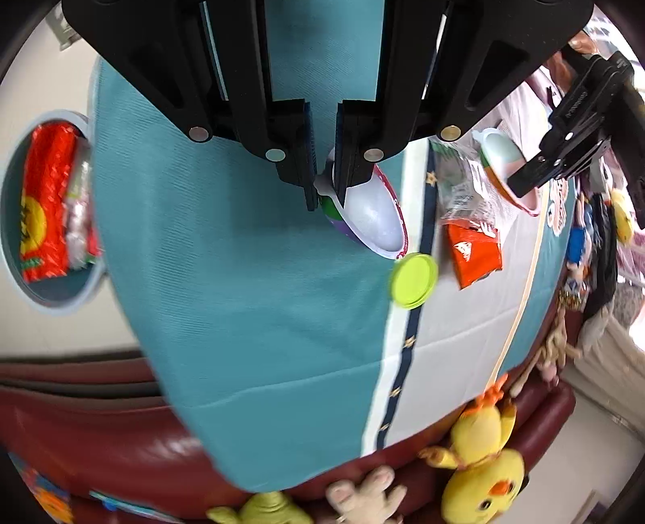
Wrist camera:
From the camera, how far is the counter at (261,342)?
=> 19.2 cm.
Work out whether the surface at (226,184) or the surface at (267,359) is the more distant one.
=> The surface at (267,359).
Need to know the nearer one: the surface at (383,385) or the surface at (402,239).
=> The surface at (402,239).
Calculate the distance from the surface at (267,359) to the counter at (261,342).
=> 2.0 cm.
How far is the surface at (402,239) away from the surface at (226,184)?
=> 11.5 cm.
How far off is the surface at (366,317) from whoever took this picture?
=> 22.7 cm.
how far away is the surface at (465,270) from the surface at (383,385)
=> 17.2 cm.
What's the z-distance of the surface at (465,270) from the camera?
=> 20.3 cm.
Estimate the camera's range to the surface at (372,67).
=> 15.3 cm.
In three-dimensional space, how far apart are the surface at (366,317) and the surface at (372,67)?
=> 22.2 cm.
